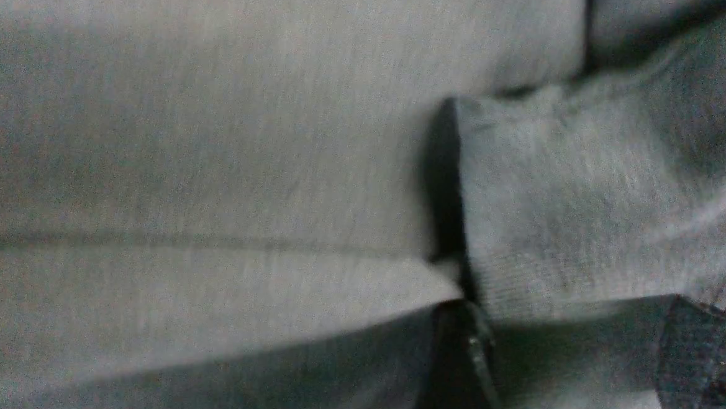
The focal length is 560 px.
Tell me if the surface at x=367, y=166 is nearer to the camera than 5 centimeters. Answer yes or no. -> No
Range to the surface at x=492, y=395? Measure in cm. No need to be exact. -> 9 centimeters
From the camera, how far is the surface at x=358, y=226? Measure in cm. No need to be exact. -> 12 centimeters
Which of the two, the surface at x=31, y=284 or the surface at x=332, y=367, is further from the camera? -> The surface at x=332, y=367
